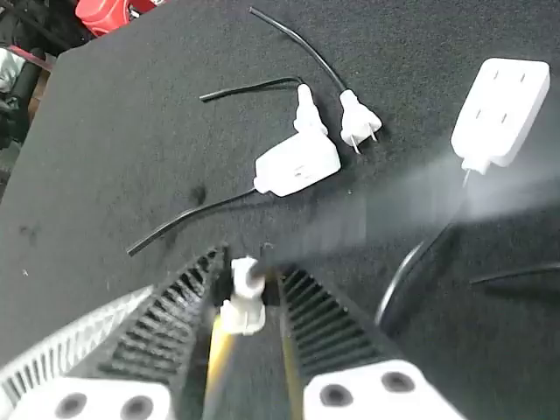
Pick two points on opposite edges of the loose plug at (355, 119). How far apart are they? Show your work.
True size ≈ 2.3 cm
Opposite edges: (340, 135), (367, 108)
Size in the image = √((367 − 340)² + (135 − 108)²) = 38 px
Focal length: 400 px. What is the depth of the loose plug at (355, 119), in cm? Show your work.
Distance = focal length × true size / size in the image = 400 × 2.3 / 38 = 24.2 cm
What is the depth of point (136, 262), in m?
0.355
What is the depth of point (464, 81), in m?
0.226
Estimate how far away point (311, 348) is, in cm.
8.9
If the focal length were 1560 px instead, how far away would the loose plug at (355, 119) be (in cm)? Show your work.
Distance = focal length × true size / size in the image = 1560 × 2.3 / 38 = 94.4 cm
